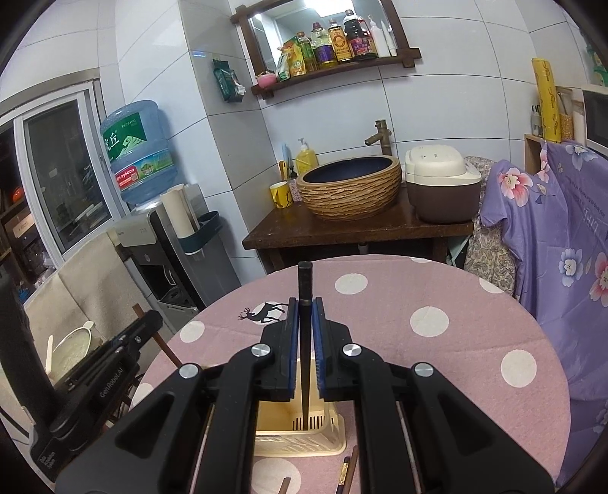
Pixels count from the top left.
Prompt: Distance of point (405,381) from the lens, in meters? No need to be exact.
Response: 0.06

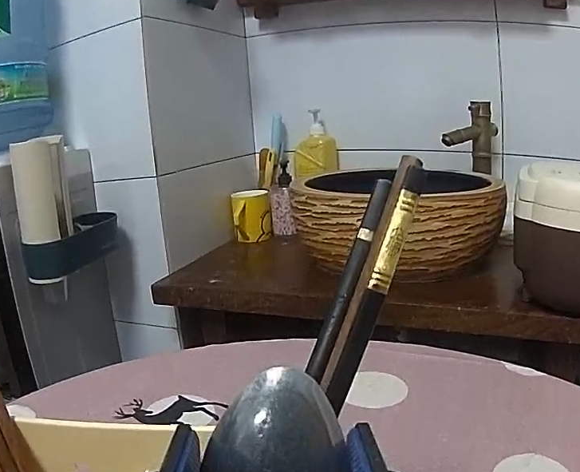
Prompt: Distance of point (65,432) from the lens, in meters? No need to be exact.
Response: 0.17

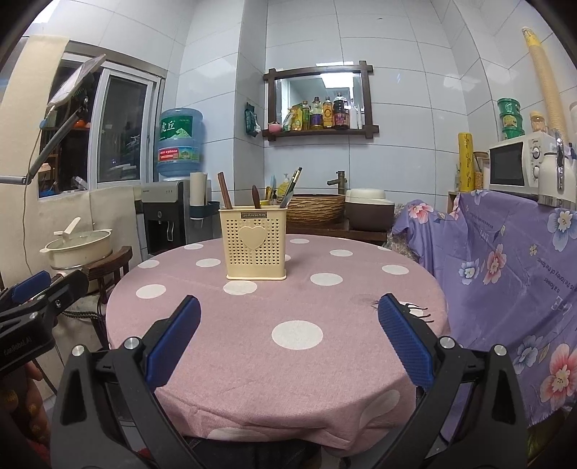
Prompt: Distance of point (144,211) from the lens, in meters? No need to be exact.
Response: 1.07

